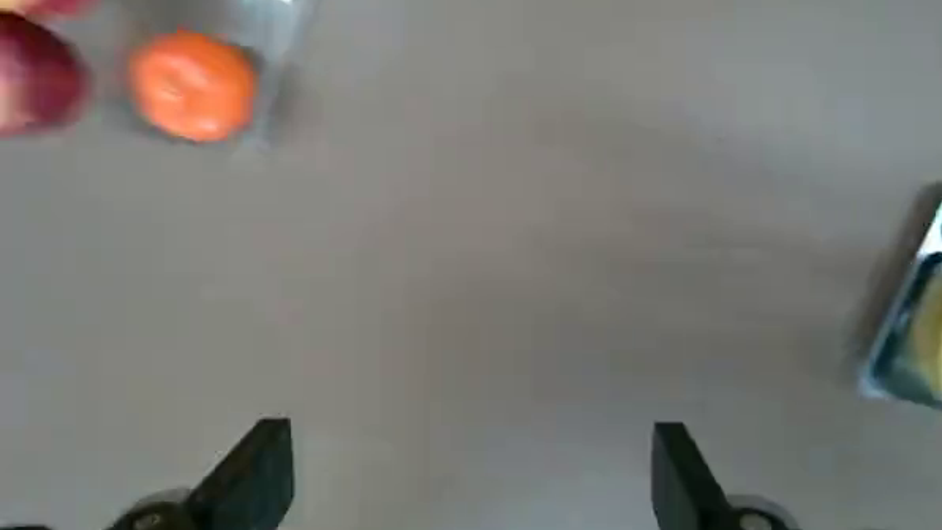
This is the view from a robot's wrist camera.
Robot self-check: advance 20in in gripper direction; still short of the orange at (x=195, y=81)? Format: JSON
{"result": false}
left/right + up/down from the gripper's centerline to the orange at (x=195, y=81)
Measure in inches. Format: JSON Count right and up as positive.
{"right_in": -8.5, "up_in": 4.8}
